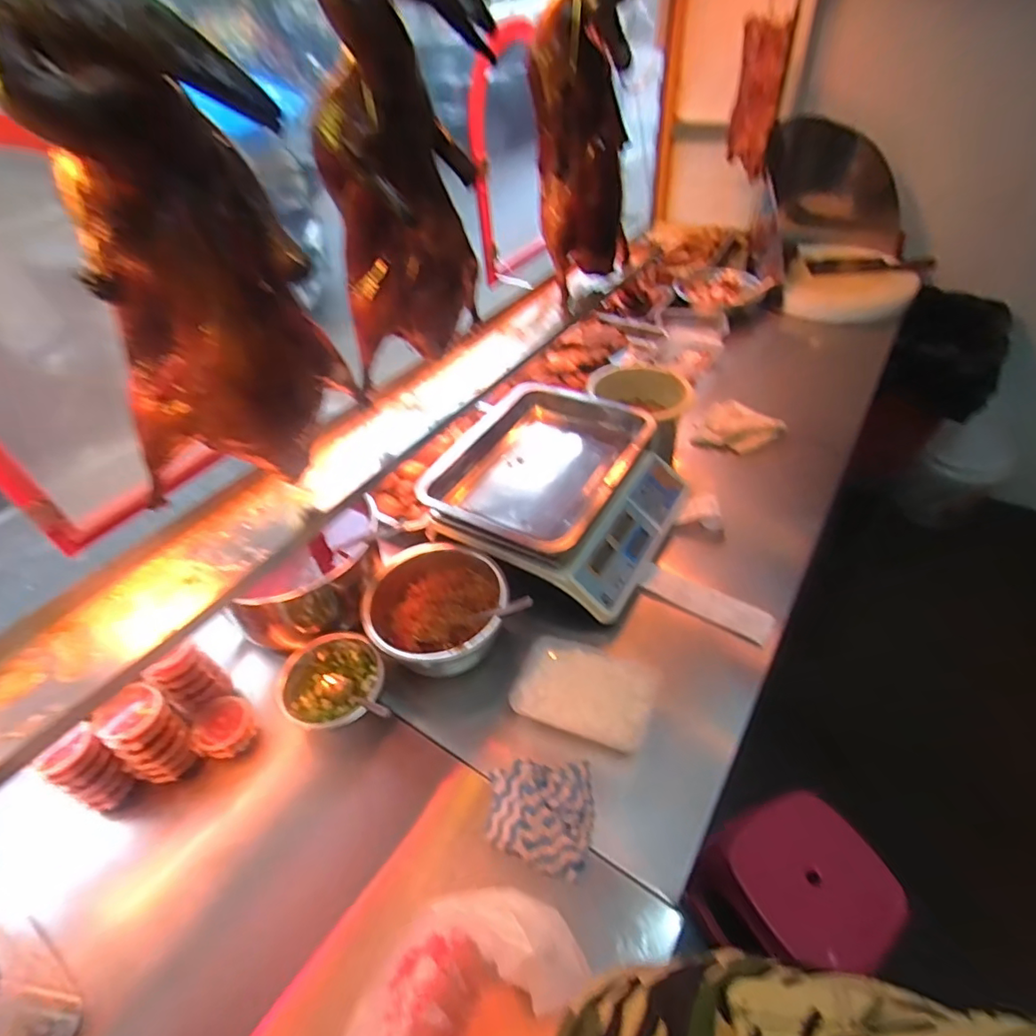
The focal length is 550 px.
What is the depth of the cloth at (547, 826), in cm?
60.3
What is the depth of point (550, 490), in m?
0.836
